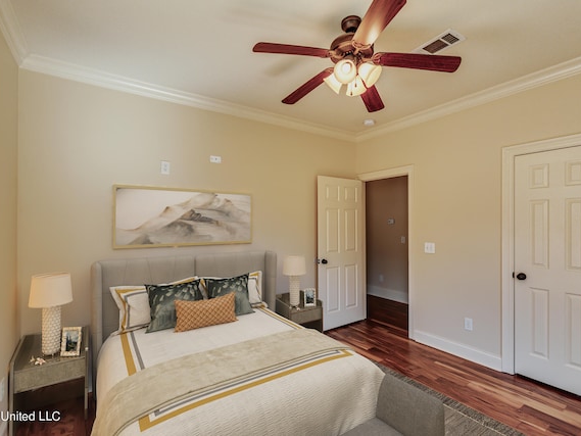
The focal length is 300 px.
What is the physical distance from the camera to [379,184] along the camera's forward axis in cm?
594

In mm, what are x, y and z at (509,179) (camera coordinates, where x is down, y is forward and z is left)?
(-371, 2860, -2088)

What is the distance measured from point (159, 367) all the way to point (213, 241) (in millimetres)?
1588

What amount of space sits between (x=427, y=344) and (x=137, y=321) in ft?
10.3

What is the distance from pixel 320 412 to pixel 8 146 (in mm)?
2673

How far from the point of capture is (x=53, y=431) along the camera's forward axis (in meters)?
2.15

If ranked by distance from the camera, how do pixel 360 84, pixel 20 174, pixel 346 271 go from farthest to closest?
pixel 346 271, pixel 20 174, pixel 360 84

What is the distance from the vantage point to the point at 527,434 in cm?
205

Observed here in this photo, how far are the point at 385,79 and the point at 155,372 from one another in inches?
113

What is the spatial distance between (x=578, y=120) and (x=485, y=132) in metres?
0.71

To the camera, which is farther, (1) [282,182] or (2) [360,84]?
(1) [282,182]

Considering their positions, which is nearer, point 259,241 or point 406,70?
point 406,70

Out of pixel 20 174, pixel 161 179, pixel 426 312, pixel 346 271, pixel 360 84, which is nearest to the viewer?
pixel 360 84

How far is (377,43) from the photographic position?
219 cm

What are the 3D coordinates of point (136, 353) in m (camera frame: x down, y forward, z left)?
(0.91, 2.08, 1.04)

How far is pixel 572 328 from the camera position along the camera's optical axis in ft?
8.20

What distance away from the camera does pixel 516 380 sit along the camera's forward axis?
274 centimetres

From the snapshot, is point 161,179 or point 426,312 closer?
point 161,179

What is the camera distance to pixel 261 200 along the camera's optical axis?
364cm

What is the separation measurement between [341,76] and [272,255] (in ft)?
6.91

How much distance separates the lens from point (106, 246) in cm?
277

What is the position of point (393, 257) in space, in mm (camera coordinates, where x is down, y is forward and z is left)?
(753, 5723, -1958)

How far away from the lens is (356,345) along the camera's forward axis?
3.55 metres
